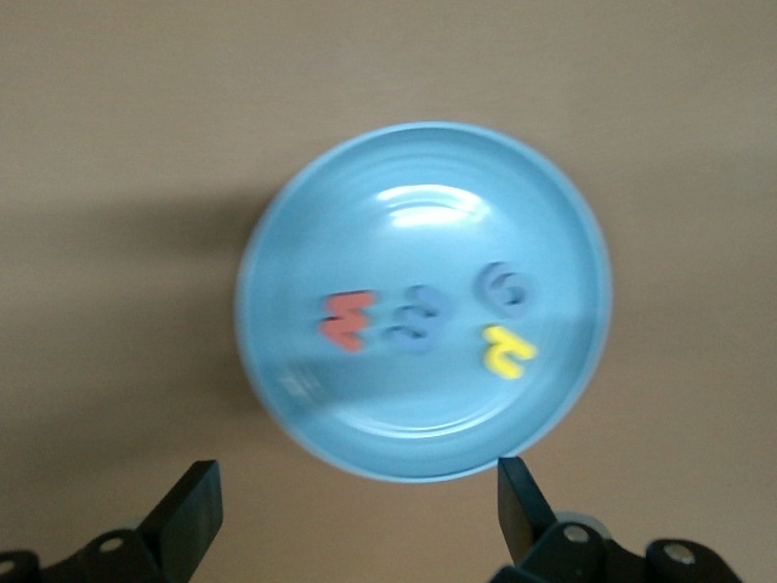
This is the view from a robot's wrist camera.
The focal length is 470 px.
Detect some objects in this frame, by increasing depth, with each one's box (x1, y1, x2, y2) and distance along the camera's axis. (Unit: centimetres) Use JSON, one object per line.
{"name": "red letter", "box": [321, 292, 374, 352], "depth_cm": 25.9}
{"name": "blue plate", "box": [237, 123, 611, 482], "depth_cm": 26.1}
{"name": "blue number", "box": [388, 285, 453, 353], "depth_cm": 26.4}
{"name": "blue number", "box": [478, 262, 529, 318], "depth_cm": 26.7}
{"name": "yellow letter", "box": [482, 326, 538, 379], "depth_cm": 27.2}

